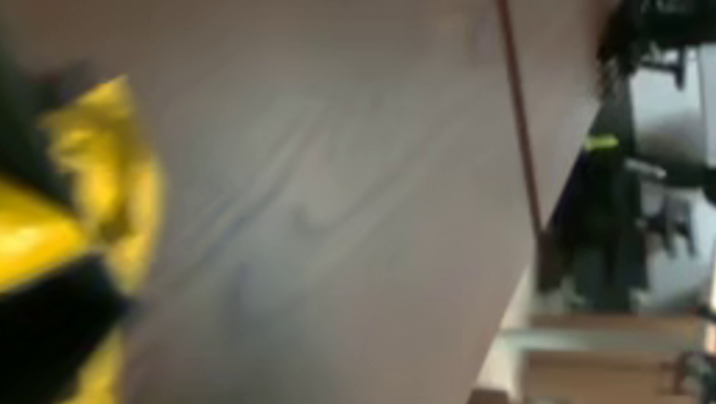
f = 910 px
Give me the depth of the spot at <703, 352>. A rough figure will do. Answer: 2330 millimetres
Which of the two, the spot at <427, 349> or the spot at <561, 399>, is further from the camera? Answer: the spot at <561, 399>
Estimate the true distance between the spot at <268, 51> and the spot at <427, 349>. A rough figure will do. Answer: 286 millimetres
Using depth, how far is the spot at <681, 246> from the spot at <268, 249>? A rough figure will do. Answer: 3891 millimetres
